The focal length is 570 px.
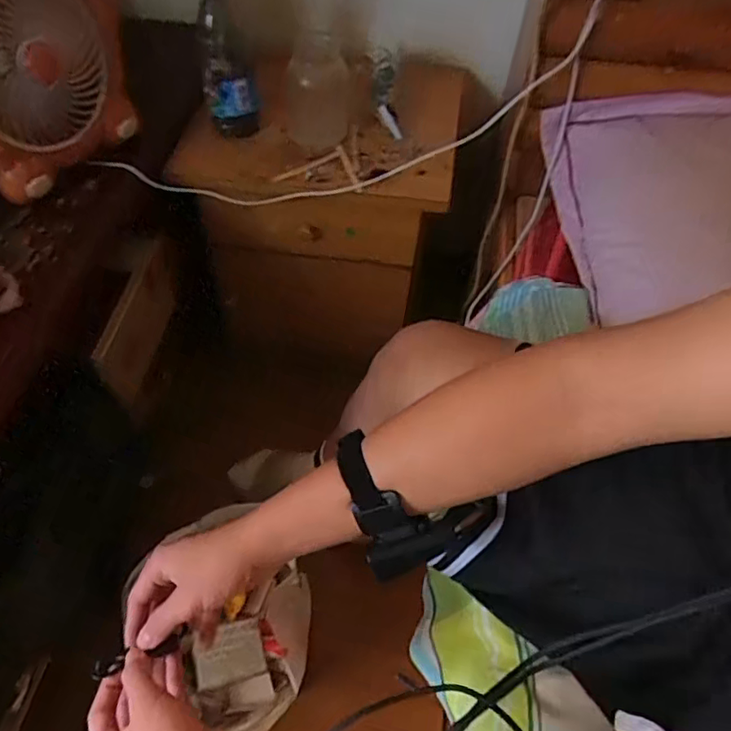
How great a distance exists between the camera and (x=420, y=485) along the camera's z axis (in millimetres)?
392

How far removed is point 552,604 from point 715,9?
61.2cm

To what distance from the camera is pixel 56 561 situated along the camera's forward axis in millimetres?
674

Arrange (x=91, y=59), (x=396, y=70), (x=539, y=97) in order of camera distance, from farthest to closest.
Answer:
(x=396, y=70), (x=539, y=97), (x=91, y=59)

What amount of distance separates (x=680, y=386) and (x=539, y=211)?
0.594 metres

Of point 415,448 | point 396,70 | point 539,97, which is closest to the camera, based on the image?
point 415,448

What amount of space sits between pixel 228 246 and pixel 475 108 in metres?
0.497

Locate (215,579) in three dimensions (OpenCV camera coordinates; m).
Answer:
(-0.111, 0.159, 0.409)

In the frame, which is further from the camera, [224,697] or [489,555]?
[224,697]

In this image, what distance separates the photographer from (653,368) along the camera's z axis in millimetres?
334

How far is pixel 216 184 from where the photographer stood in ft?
2.552

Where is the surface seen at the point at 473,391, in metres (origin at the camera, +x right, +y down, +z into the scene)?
(0.069, 0.018, 0.379)

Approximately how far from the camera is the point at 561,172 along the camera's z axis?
80.7 cm

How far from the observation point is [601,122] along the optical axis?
0.771 meters

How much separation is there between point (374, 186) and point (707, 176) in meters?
0.427

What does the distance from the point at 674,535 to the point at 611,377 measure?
0.495ft

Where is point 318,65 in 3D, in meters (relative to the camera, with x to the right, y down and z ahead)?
(-0.065, -0.399, 0.783)

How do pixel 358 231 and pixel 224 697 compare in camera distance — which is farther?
pixel 358 231

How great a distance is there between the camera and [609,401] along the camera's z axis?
34.7cm

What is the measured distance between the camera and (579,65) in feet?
2.391

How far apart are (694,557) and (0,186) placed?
763 millimetres

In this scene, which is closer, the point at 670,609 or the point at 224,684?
the point at 670,609

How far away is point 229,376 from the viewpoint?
106.1 cm
